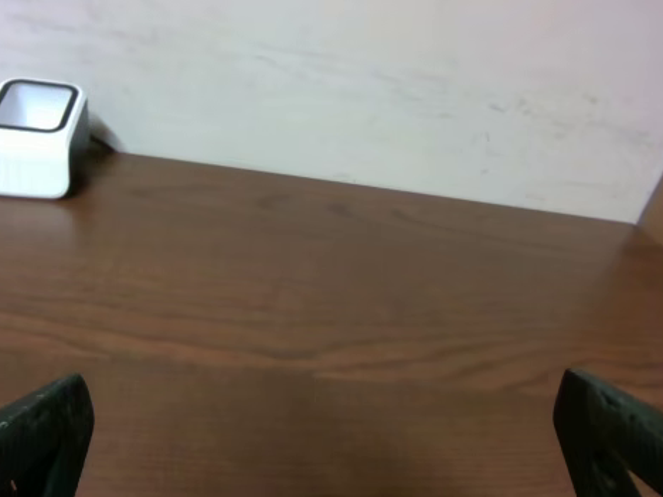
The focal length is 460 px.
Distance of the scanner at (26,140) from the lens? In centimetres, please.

The estimated depth of the scanner at (26,140) from the camera is 41.0 cm.

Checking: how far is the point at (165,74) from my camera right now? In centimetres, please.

Relative to the camera, the point at (165,74) sits at a depth of 53.3 cm.

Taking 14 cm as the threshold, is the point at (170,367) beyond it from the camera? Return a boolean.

true

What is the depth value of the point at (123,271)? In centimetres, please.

The z-distance from the camera to the point at (123,271) is 37.2 cm.

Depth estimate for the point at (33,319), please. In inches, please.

The z-distance from the camera to the point at (33,319) is 12.2 in.

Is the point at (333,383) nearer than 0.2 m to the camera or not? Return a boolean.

false

